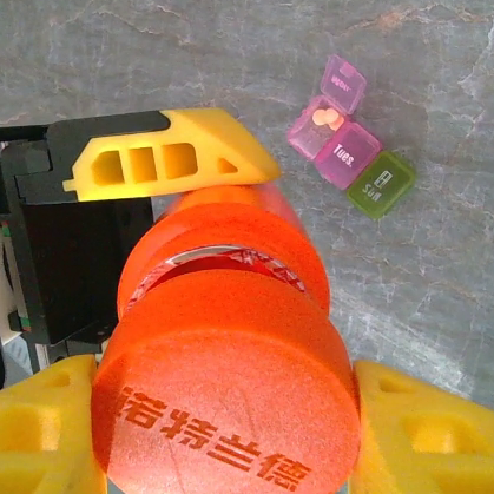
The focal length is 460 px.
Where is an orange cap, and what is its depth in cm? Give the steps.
Position in the image: (224, 400)
Endpoints: (93, 384), (354, 384)
Size in pixels = 354 - 93 = 261 px
Real size ≈ 4.2 cm
Depth = focal length · real size / size in pixels = 460 · 4.2 / 261 = 7.4 cm
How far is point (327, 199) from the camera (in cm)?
33.8
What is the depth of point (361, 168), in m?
0.300
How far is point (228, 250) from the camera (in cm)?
9.6
